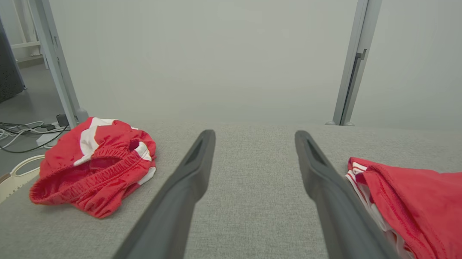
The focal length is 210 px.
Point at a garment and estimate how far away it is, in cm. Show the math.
Pixel: (98, 163)
Opposite edges: (45, 154), (150, 178)
Size in the image = √((150 - 45)² + (178 - 154)²) = 108 px
Physical size ≈ 14.6 cm
Depth = focal length · physical size / size in the image = 210 · 14.6 / 108 = 28.4 cm
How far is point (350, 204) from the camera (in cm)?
6.6
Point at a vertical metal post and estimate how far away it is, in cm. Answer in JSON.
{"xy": [37, 5], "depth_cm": 64.1}
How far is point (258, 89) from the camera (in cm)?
73.3
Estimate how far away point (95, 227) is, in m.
0.219
